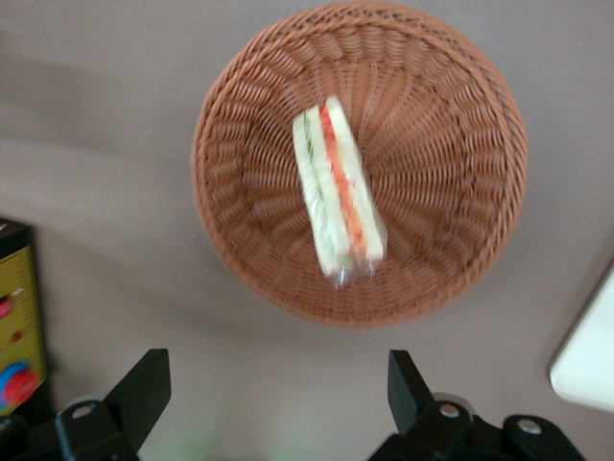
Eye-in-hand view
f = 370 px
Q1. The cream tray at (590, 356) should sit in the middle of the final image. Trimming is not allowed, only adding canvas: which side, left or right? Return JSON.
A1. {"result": "right"}

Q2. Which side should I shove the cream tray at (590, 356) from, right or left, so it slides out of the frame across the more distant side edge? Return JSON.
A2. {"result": "right"}

